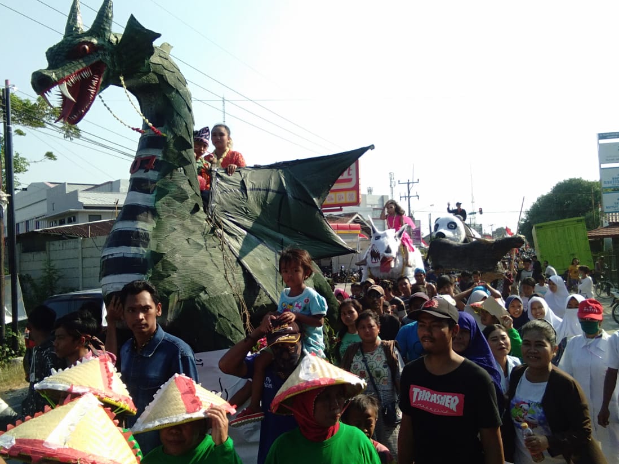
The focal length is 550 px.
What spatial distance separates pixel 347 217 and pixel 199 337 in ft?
90.4

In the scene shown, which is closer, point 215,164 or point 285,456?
point 285,456

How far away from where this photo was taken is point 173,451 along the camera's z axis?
1.80 meters

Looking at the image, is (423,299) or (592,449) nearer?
(592,449)

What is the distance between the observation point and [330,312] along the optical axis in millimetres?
5554

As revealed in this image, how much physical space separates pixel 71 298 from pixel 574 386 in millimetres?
7001

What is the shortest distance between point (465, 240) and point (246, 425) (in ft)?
30.2

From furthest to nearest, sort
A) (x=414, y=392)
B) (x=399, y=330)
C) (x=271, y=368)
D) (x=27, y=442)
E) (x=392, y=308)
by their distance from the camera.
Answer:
(x=392, y=308)
(x=399, y=330)
(x=271, y=368)
(x=414, y=392)
(x=27, y=442)

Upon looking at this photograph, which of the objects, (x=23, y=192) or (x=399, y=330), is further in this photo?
(x=23, y=192)

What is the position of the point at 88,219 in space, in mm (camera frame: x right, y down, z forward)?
(-11009, -627, 27508)

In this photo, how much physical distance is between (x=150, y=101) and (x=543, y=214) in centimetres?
4382

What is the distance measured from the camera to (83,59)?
467cm

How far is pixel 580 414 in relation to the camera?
8.08 feet

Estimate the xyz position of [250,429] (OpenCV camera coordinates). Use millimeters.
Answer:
(-401, 1352, 3773)

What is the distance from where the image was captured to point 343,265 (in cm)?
3145

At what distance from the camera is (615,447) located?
11.8 ft

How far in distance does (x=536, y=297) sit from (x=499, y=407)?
2640mm

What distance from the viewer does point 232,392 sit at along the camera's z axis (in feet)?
13.4

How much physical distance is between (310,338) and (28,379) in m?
1.81

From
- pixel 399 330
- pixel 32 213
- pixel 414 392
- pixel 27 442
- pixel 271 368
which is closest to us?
pixel 27 442

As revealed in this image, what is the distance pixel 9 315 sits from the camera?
1129cm

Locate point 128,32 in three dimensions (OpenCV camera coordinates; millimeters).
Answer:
(-1558, -1719, 4752)

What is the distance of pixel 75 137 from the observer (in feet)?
42.5
